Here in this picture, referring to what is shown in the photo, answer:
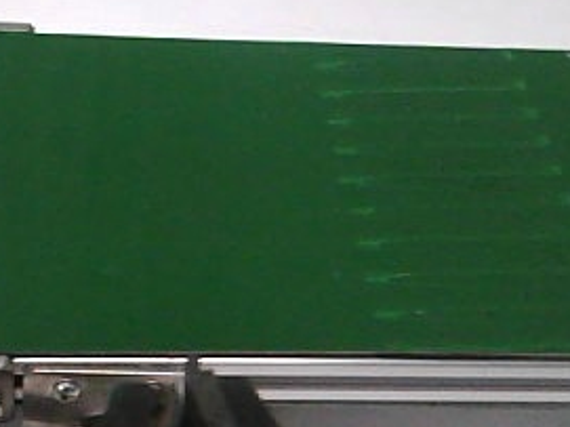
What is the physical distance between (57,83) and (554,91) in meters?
0.187

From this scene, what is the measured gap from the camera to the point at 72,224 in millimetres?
321

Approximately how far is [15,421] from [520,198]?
18.3cm

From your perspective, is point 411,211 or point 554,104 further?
point 554,104

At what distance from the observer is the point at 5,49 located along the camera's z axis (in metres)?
0.374

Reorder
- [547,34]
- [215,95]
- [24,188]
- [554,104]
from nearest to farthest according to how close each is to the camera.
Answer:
[24,188] < [215,95] < [554,104] < [547,34]

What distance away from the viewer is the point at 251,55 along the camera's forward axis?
394 mm

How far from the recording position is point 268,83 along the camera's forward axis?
385mm

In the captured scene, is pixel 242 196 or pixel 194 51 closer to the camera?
pixel 242 196

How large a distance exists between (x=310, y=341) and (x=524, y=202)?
0.328ft

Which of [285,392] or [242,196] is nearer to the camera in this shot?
[285,392]

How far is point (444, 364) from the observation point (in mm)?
310

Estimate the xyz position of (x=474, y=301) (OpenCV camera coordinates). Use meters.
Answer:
(0.058, 0.027, 0.325)

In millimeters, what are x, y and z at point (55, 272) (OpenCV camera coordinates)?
(-69, 18, 307)

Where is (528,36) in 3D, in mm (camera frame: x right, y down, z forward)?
(124, -91, 549)

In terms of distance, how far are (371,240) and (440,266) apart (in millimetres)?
23

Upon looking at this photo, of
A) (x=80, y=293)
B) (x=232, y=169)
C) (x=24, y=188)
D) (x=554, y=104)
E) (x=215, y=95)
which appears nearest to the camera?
(x=80, y=293)

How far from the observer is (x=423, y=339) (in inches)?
12.27

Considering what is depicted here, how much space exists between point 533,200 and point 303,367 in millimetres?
109

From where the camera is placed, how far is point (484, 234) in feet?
1.134

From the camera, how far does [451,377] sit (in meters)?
0.311

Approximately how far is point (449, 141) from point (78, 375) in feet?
0.534

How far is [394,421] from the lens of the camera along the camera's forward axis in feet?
1.226
